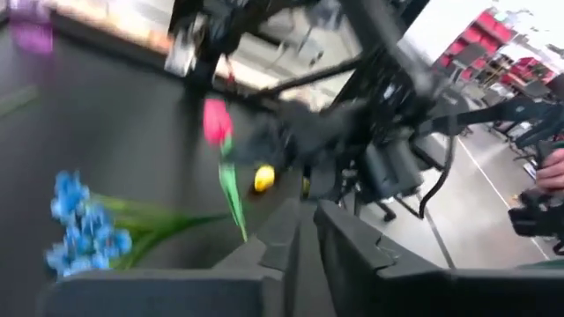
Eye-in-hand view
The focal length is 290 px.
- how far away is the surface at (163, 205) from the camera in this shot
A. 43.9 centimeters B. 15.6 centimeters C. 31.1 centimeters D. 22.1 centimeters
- A
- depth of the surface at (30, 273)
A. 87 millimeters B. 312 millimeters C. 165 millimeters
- B
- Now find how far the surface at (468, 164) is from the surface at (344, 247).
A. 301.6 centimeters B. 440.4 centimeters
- B
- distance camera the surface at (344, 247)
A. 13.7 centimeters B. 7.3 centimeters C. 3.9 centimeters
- B
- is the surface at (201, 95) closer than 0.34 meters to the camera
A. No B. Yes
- A
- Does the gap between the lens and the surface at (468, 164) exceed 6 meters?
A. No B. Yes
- A
